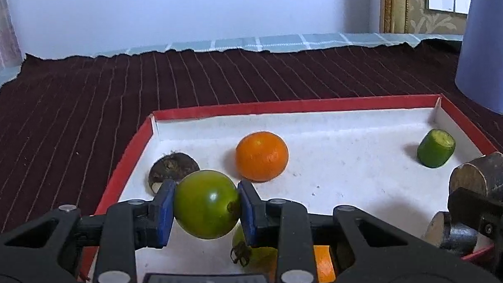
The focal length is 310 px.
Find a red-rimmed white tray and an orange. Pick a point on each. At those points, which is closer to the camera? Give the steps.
Red-rimmed white tray: pixel (352, 149), depth ≈ 26.8 cm
Orange: pixel (261, 153), depth ≈ 24.0 cm
Depths: 24.0 < 26.8
Answer: orange
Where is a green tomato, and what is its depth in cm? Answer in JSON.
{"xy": [206, 204], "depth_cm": 12.9}
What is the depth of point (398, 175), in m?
0.227
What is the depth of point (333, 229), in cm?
8.8
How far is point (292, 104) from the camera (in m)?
0.291
